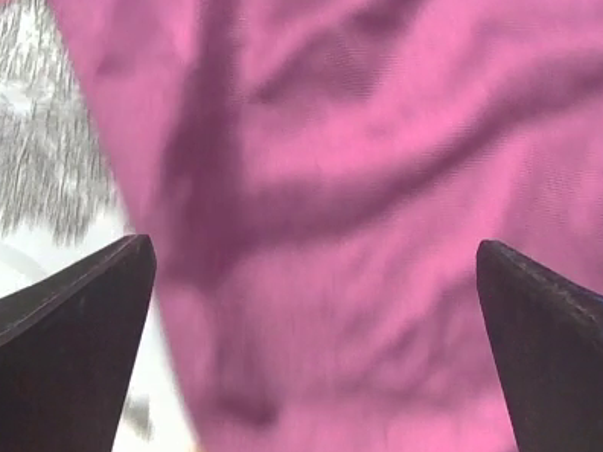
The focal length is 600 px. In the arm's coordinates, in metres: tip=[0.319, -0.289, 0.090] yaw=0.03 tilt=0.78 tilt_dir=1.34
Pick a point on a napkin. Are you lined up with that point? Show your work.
Napkin: at (453, 85)
Where the gripper would land if it went straight down: (269, 208)
Gap right in the picture ≈ 0.068 m
Gap up in the picture ≈ 0.044 m
Picture right, in the arm's axes = (cos(yaw), sin(yaw)) = (cos(0.03), sin(0.03)) = (1.000, 0.030)
Picture up, in the arm's axes = (-sin(yaw), cos(yaw)) = (-0.030, 1.000)
Move = gap right × picture right + gap up × picture up = 0.068 × (1.000, 0.030) + 0.044 × (-0.030, 1.000) = (0.067, 0.046) m
New position = tip + move = (0.319, -0.289) + (0.067, 0.046) = (0.386, -0.243) m
Distance to move = √(0.067² + 0.046²) = 0.081 m
Lined up (within 0.02 m)? 0.081 ≥ 0.02, so no
